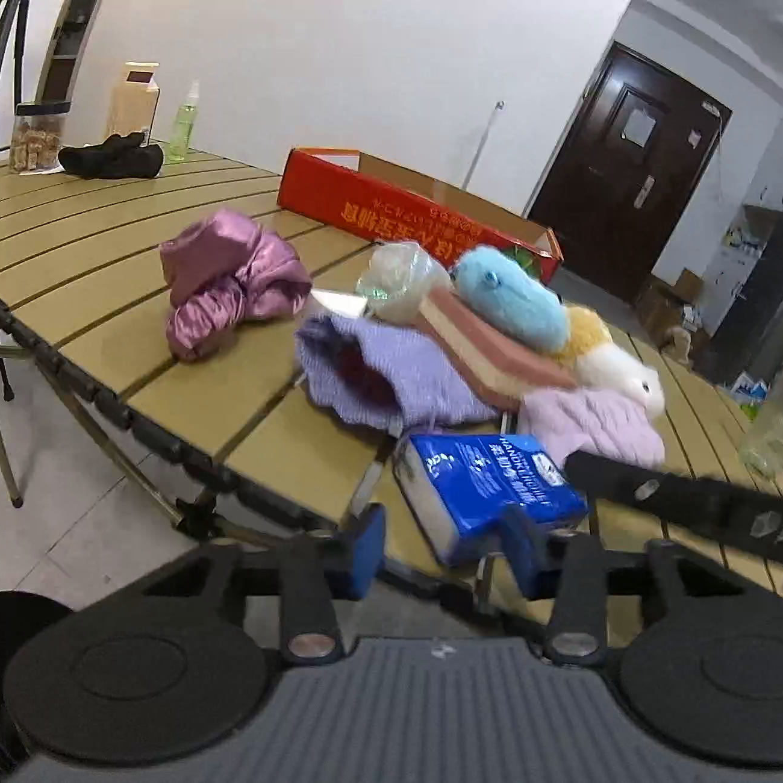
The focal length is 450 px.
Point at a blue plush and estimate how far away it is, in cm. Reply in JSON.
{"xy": [494, 286], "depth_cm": 26.4}
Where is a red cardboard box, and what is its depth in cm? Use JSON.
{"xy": [353, 191], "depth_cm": 44.3}
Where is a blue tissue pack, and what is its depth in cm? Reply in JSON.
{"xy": [457, 482], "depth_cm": 17.5}
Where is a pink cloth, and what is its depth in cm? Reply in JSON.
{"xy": [605, 422], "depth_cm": 24.5}
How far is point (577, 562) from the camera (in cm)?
8.8
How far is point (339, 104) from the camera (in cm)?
145.2
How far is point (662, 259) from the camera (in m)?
3.45
